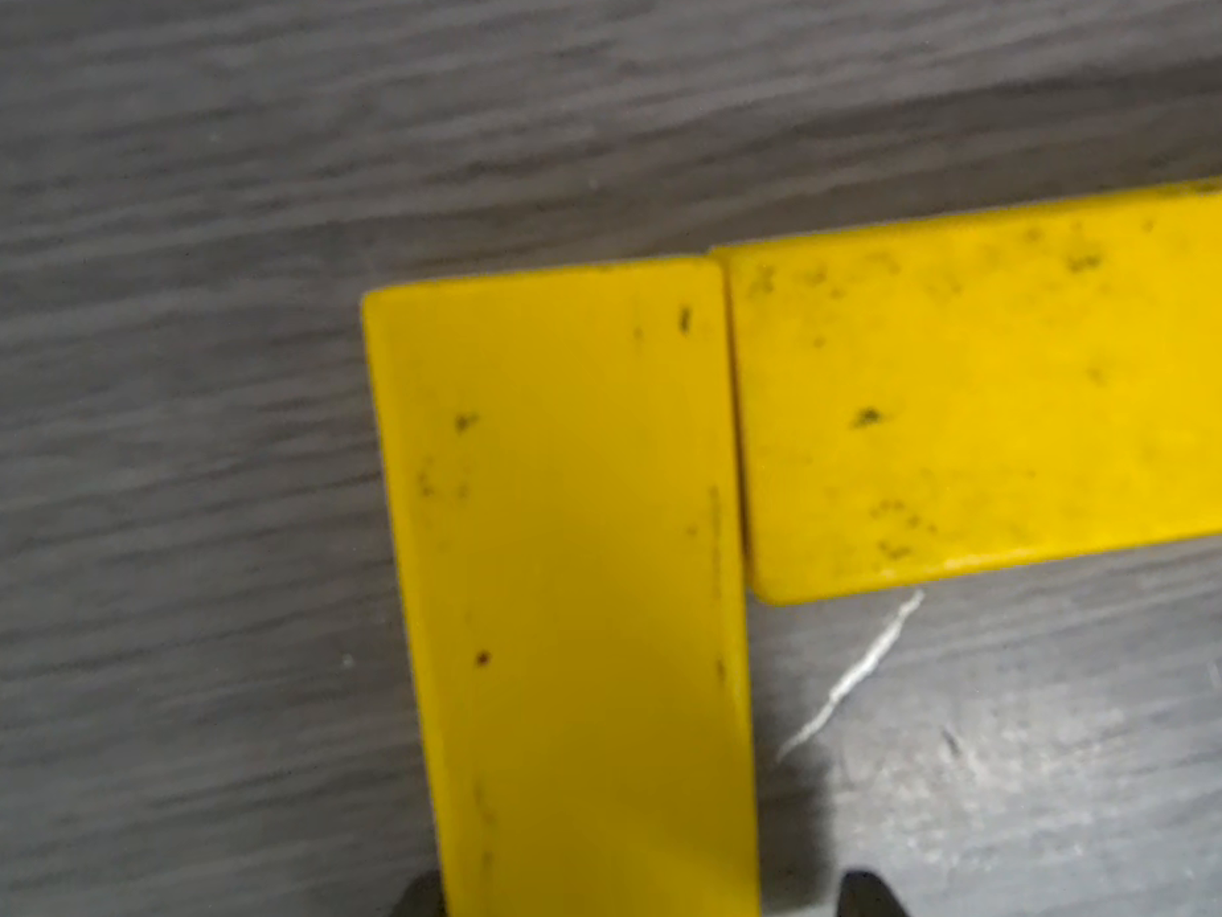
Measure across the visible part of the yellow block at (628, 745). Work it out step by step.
Real size ≈ 2.6 cm
Endpoints: (428, 771), (748, 731)
Size in the image = √((748 - 428)² + (771 - 731)²) = 322 px
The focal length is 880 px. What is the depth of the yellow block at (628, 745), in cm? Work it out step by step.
Depth = focal length · real size / size in the image = 880 · 2.6 / 322 = 7.1 cm
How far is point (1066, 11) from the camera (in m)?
0.08
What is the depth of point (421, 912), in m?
0.08
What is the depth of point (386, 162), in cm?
7.8
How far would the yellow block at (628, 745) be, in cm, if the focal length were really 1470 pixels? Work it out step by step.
Depth = focal length · real size / size in the image = 1470 · 2.6 / 322 = 11.9 cm
